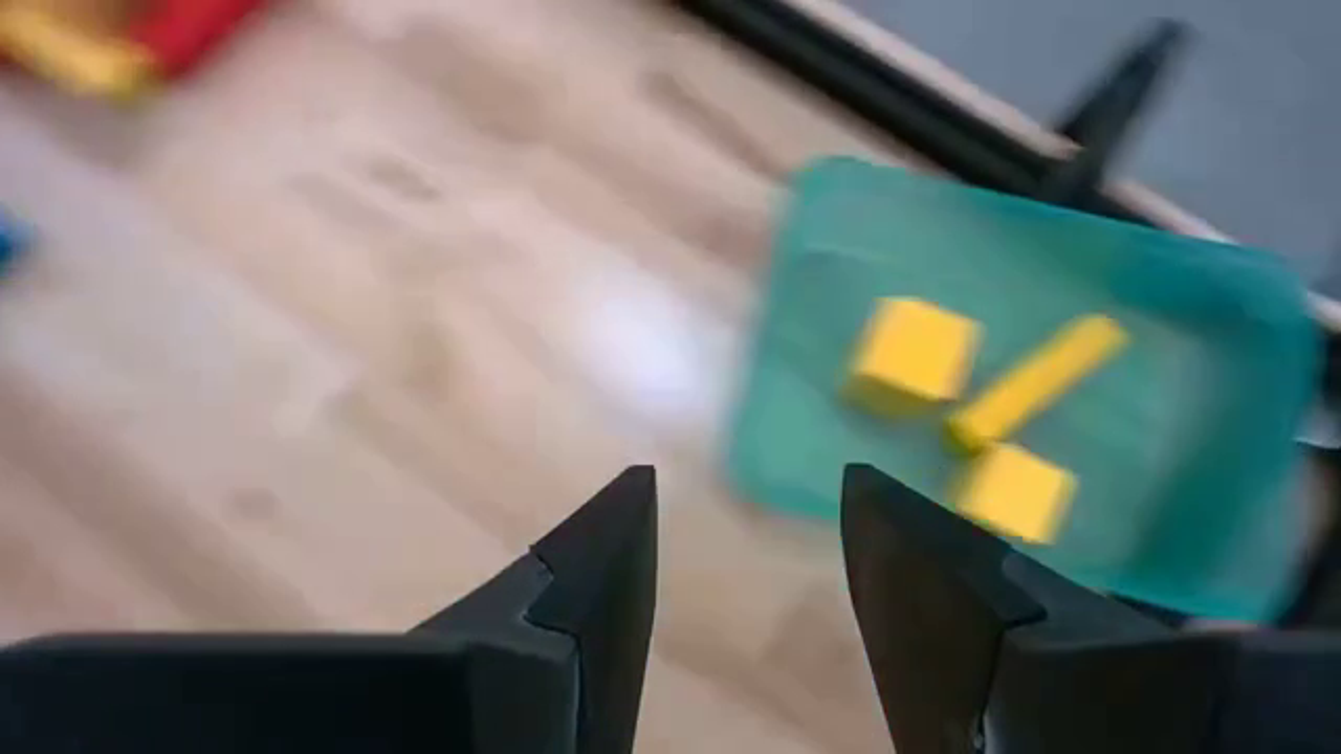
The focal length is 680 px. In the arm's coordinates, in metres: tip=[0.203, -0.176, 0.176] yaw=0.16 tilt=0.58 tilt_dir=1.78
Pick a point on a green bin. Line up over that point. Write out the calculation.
Green bin: at (1174, 398)
Going straight down, the gripper lands at: (719, 520)
Error right in the image ≈ 0.195 m
Error up in the image ≈ 0.050 m
Image right, in the arm's axes = (cos(yaw), sin(yaw)) = (cos(0.16), sin(0.16)) = (0.987, 0.159)
Image up, in the arm's axes = (-sin(yaw), cos(yaw)) = (-0.159, 0.987)
Move = error right × image right + error up × image up = 0.195 × (0.987, 0.159) + 0.050 × (-0.159, 0.987) = (0.185, 0.080) m
New position = tip + move = (0.203, -0.176) + (0.185, 0.080) = (0.388, -0.096) m
Length of the move = √(0.185² + 0.080²) = 0.202 m
Lined up before the move (within 0.02 m)? 0.202 ≥ 0.02, so no
